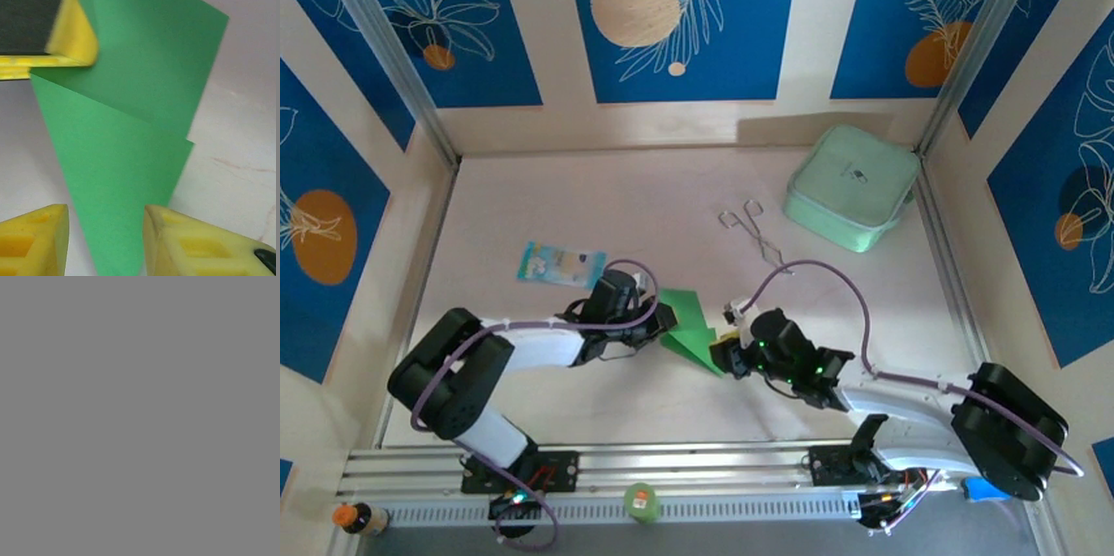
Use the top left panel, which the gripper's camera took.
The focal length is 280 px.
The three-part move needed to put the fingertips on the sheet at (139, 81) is 0.022m right, 0.010m up and 0.106m forward.
